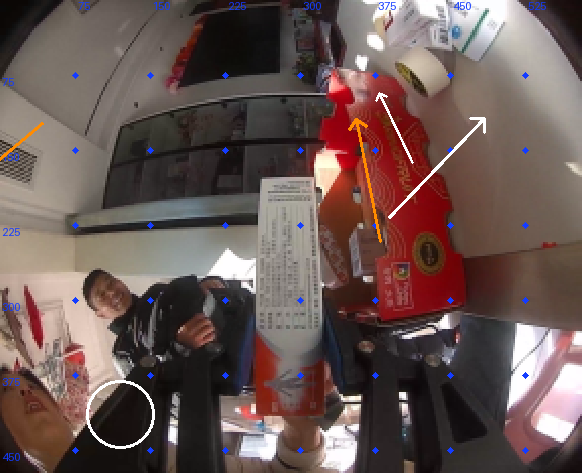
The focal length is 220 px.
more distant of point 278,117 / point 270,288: point 278,117
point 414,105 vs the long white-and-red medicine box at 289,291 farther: point 414,105
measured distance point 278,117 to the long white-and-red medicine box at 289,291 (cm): 179
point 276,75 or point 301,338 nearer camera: point 301,338
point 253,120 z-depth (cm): 156
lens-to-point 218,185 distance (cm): 155
